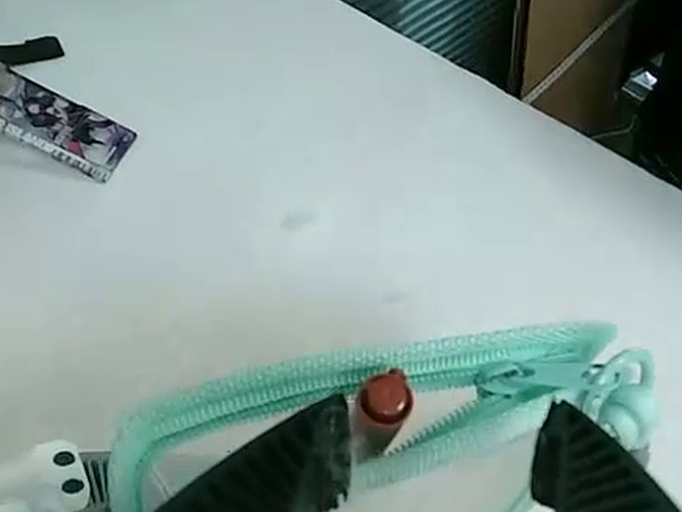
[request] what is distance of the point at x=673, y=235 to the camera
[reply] Roughly 45.6 centimetres from the viewpoint.
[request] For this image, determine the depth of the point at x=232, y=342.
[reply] 40.9 centimetres.
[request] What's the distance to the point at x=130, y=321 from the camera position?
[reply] About 41.9 centimetres from the camera.
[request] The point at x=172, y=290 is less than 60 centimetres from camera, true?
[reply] yes
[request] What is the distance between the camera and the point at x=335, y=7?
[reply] Approximately 61.1 centimetres.
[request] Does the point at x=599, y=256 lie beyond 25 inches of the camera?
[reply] no
